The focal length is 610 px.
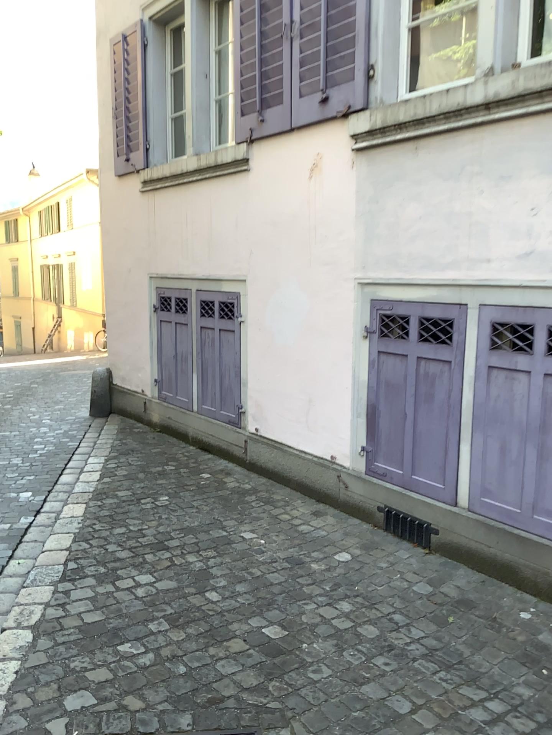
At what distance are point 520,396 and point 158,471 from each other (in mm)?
2842

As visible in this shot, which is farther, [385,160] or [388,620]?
[385,160]

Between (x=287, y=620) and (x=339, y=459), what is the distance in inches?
62.5

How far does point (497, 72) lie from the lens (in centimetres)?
308

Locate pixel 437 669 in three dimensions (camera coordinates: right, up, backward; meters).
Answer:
(0.65, -1.23, -2.47)

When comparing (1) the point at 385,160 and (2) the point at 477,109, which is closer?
(2) the point at 477,109

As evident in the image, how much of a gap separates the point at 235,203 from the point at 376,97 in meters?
1.54

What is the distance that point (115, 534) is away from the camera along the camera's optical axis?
11.6ft

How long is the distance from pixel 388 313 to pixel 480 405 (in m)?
0.82

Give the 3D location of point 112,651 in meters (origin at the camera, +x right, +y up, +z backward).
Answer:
(-0.64, -1.12, -2.38)

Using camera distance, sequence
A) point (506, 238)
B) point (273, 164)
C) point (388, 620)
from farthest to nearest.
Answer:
point (273, 164) → point (506, 238) → point (388, 620)

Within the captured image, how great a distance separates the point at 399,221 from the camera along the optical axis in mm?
3594

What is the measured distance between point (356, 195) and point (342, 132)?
0.43 metres

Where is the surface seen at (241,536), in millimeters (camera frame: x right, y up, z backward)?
(-214, -1031, -3664)

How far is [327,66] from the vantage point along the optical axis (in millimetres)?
3891

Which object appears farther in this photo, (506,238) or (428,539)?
(428,539)

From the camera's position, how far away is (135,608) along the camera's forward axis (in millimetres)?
2715

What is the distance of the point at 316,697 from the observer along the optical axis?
7.27ft

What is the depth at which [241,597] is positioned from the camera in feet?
9.57

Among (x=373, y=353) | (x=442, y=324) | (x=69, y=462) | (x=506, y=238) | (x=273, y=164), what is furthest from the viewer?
(x=69, y=462)

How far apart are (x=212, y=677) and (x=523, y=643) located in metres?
1.39

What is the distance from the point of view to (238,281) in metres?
4.93

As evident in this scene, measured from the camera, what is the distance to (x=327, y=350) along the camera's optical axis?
13.7 feet
